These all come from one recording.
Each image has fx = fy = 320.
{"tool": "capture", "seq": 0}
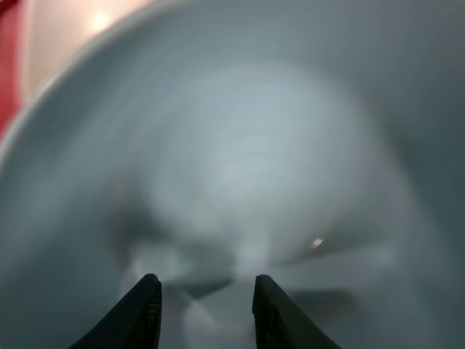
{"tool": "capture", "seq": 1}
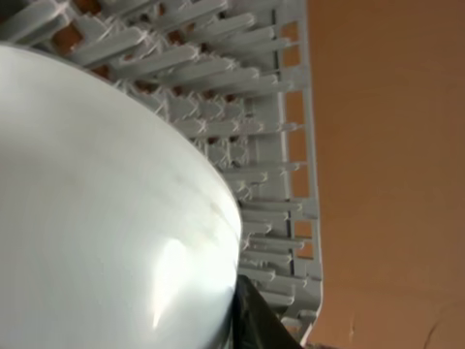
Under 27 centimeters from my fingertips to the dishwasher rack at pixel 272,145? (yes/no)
no
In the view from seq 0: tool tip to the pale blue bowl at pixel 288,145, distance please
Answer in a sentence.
That's about 5.1 centimeters.
